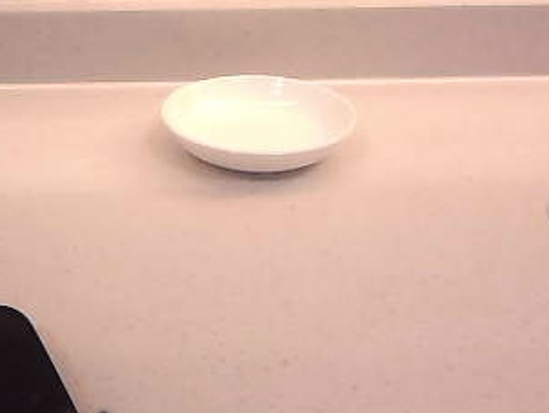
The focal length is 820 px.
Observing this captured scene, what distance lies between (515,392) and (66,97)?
12.14 inches

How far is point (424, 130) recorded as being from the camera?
0.474 m

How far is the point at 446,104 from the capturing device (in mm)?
508

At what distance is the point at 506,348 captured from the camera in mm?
313

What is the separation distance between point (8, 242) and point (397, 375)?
16.7 centimetres

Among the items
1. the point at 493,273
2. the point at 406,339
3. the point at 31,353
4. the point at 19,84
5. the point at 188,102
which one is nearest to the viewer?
the point at 31,353

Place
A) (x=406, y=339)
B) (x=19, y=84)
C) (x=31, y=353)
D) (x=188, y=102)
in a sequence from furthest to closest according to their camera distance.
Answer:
1. (x=19, y=84)
2. (x=188, y=102)
3. (x=406, y=339)
4. (x=31, y=353)

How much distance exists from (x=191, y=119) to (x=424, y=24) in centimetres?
17.3

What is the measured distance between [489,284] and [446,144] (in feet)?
0.423

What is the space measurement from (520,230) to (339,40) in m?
0.188

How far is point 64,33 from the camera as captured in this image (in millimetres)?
490

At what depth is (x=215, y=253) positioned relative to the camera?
350mm

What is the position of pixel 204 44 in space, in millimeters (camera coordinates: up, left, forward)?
(101, 43, 508)

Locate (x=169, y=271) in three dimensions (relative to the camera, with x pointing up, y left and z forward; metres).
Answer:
(-0.027, 0.042, 0.336)

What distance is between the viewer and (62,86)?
19.86 inches

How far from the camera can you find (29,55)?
494 millimetres

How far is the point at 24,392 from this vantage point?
0.841 feet

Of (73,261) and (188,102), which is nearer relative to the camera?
(73,261)

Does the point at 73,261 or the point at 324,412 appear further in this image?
the point at 73,261

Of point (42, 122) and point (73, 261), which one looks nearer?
point (73, 261)

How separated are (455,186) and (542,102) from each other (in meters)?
0.135

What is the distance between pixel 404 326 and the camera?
0.318 metres

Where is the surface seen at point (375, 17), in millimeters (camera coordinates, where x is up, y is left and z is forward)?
(117, -62, 516)
